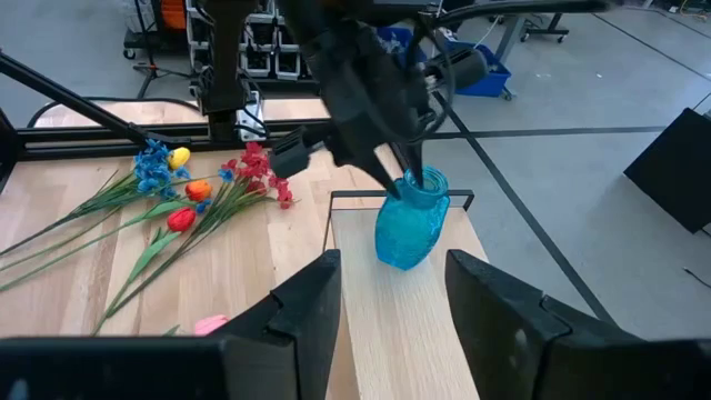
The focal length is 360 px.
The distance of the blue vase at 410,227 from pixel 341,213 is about 0.134 metres.
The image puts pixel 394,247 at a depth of 0.402 metres.
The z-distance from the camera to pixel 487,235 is 1.844 metres.
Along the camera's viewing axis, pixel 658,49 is 4.029 metres out.
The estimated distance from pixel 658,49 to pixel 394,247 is 5.259 metres.
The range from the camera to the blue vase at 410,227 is 0.374 metres.
